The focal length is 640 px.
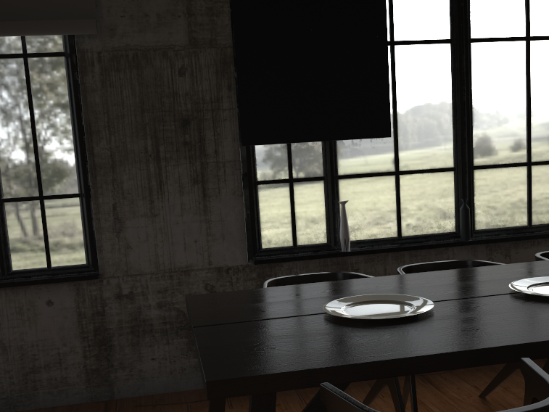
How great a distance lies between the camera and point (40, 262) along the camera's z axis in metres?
4.87

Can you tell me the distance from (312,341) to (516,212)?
3.56 meters

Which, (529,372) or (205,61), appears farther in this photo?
(205,61)

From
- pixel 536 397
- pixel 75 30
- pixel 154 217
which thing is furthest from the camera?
pixel 154 217

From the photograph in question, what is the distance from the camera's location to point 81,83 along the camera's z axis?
477cm

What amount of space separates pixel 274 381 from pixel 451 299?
1.34 metres

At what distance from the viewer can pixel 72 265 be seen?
4908 millimetres

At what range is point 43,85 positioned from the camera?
15.8 feet

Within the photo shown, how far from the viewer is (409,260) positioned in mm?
5287

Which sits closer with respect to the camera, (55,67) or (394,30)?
(55,67)

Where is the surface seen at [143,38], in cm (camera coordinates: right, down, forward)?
(-96, -122, 483)

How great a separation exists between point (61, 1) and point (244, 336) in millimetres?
3099

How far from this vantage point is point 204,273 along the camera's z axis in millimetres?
4989

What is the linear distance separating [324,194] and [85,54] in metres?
2.10

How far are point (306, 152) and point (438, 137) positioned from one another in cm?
113

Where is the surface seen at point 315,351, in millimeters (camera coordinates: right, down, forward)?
(157, 562, 2452)

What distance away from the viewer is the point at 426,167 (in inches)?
212

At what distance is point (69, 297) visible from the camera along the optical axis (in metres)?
4.82

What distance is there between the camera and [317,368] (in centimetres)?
224

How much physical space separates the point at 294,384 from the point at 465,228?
3.47m

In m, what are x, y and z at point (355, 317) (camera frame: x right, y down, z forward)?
(0.36, 0.50, 2.87)

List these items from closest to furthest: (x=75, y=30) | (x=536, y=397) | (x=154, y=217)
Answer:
(x=536, y=397)
(x=75, y=30)
(x=154, y=217)

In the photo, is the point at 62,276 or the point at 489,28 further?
the point at 489,28
